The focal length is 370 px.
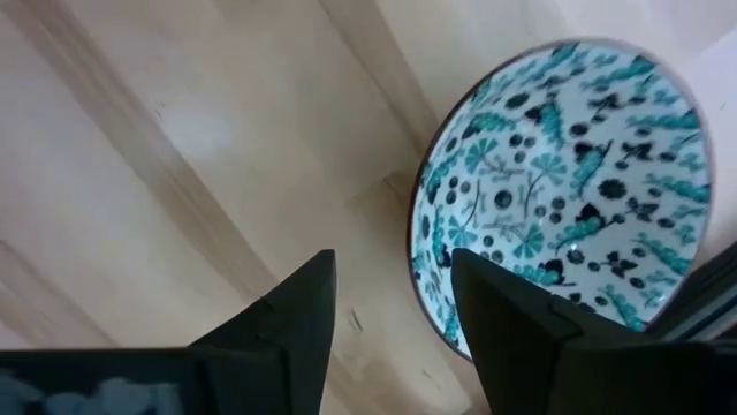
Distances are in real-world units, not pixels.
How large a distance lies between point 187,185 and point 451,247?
0.387ft

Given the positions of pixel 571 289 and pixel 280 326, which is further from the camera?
pixel 571 289

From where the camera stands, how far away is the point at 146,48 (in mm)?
141

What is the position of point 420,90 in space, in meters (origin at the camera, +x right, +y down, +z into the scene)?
(0.024, -0.051, 0.166)

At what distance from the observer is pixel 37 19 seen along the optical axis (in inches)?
5.23

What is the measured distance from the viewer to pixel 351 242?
0.575ft

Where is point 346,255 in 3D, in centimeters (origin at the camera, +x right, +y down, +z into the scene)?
(-1.0, 2.2, 17.6)

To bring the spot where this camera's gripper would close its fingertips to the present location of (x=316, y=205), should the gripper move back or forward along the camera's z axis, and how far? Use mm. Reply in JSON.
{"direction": "forward", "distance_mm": 59}

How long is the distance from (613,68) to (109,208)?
0.646ft

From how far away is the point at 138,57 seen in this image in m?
0.141

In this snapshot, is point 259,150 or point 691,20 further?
point 691,20

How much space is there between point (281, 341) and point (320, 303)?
22 millimetres

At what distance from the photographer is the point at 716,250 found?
222mm

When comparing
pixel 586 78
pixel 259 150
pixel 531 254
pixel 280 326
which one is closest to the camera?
pixel 280 326

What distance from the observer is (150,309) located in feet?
0.535

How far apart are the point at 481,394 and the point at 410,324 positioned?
68 millimetres

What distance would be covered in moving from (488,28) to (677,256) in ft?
0.402

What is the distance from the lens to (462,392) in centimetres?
21.0

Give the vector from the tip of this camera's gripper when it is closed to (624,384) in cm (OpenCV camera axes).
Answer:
(2.2, 0.4, -6.2)

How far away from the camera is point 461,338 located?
138 mm

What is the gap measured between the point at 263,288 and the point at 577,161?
0.152m

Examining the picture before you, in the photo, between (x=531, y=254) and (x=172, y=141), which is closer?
(x=172, y=141)

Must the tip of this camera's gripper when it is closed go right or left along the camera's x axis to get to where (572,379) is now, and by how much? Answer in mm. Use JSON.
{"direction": "right", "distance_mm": 21}

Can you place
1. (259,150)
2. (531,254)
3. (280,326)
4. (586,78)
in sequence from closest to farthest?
(280,326)
(586,78)
(259,150)
(531,254)

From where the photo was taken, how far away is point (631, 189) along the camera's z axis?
158mm

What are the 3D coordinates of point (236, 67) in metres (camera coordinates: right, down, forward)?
(-0.052, -0.056, 0.149)

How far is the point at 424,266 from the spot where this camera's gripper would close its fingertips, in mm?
25
